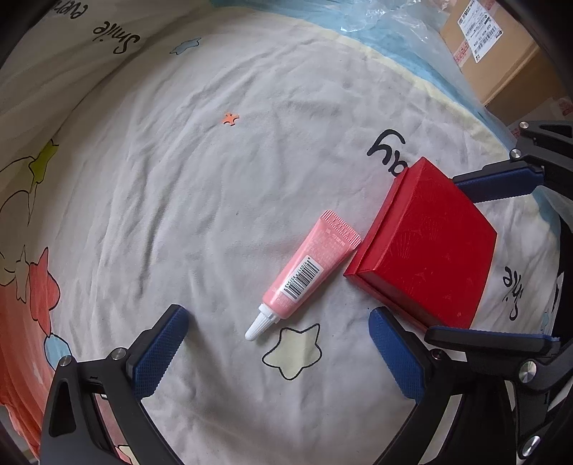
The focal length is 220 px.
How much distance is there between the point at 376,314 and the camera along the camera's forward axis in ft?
0.327

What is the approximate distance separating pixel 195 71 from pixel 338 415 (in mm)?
272

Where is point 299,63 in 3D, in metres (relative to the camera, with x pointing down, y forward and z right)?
(-0.147, 0.133, 0.018)

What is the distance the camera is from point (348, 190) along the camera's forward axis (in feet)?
0.384

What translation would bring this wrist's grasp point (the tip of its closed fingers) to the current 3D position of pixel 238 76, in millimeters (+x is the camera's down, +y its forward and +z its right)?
(-165, 1, -30)

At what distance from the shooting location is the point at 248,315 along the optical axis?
0.108 metres

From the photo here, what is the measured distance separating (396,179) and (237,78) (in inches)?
5.32

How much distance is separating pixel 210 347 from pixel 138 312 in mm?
50

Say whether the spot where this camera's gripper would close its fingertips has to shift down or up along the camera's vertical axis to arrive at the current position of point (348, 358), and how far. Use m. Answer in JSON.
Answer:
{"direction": "down", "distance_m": 0.027}

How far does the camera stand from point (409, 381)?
0.062 m

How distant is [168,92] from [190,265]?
0.143 m

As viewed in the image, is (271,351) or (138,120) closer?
(271,351)

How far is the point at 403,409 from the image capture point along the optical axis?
0.096 metres

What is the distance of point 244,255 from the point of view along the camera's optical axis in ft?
0.370

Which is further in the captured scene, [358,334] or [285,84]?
[285,84]

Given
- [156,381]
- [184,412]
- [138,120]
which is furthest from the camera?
[138,120]

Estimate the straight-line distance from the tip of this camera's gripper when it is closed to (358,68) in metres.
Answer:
0.196

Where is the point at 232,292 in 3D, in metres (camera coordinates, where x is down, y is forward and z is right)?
(0.024, 0.110, -0.024)

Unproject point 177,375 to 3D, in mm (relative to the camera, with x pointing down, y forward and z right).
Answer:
(76, 103, -59)

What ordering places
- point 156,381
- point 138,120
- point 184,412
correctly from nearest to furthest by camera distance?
point 156,381, point 184,412, point 138,120

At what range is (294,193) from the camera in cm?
11.7

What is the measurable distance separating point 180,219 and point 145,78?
0.160 m

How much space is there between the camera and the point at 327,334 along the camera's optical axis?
0.348 feet

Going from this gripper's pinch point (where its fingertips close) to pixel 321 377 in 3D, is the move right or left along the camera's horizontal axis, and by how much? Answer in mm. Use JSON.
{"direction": "right", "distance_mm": 23}

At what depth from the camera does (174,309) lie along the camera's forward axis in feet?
0.327

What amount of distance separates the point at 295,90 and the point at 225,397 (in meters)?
0.203

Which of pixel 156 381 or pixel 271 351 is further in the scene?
pixel 271 351
